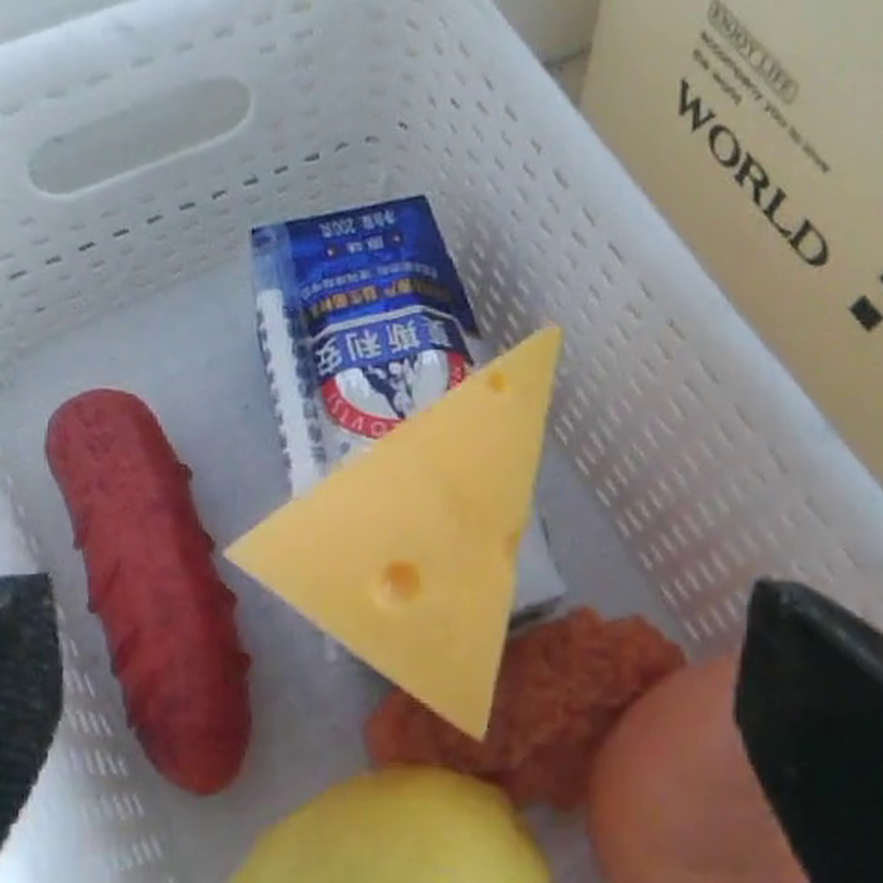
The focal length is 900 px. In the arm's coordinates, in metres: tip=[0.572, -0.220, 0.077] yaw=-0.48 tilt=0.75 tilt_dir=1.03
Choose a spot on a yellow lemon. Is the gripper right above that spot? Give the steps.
Yellow lemon: at (405, 823)
Going straight down, the gripper lands at: (400, 664)
Offset right in the picture ~ 0.003 m
Offset up in the picture ~ -0.022 m
Picture right, in the arm's axes = (cos(yaw), sin(yaw)) = (cos(-0.48), sin(-0.48)) = (0.887, -0.462)
Picture up, in the arm's axes = (-sin(yaw), cos(yaw)) = (0.462, 0.887)
Move = offset right * picture right + offset up * picture up = 0.003 * (0.887, -0.462) + (-0.022) * (0.462, 0.887) = (-0.008, -0.021) m
Target = tip + move = (0.572, -0.220) + (-0.008, -0.021) = (0.564, -0.241) m
Length of the move = sqrt((-0.008)**2 + (-0.021)**2) = 0.022 m
Lined up (within 0.02 m)? 0.022 >= 0.02, so no
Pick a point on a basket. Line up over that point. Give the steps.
Basket: at (37, 206)
Going straight down, the gripper lands at: (400, 664)
Offset right in the picture ~ -0.082 m
Offset up in the picture ~ 0.105 m
Picture right, in the arm's axes = (cos(yaw), sin(yaw)) = (cos(-0.48), sin(-0.48)) = (0.887, -0.462)
Picture up, in the arm's axes = (-sin(yaw), cos(yaw)) = (0.462, 0.887)
Move = offset right * picture right + offset up * picture up = -0.082 * (0.887, -0.462) + 0.105 * (0.462, 0.887) = (-0.024, 0.131) m
Target = tip + move = (0.572, -0.220) + (-0.024, 0.131) = (0.548, -0.089) m
Length of the move = sqrt((-0.024)**2 + 0.131**2) = 0.133 m
Already lined up (within 0.02 m)? 0.133 >= 0.02, so no
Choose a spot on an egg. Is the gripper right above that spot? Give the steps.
Egg: at (683, 814)
Going straight down, the gripper lands at: (400, 664)
Offset right in the picture ~ 0.051 m
Offset up in the picture ~ -0.021 m
Picture right, in the arm's axes = (cos(yaw), sin(yaw)) = (cos(-0.48), sin(-0.48)) = (0.887, -0.462)
Picture up, in the arm's axes = (-sin(yaw), cos(yaw)) = (0.462, 0.887)
Move = offset right * picture right + offset up * picture up = 0.051 * (0.887, -0.462) + (-0.021) * (0.462, 0.887) = (0.036, -0.042) m
Target = tip + move = (0.572, -0.220) + (0.036, -0.042) = (0.608, -0.262) m
Length of the move = sqrt(0.036**2 + (-0.042)**2) = 0.055 m
Lined up (within 0.02 m)? 0.055 >= 0.02, so no
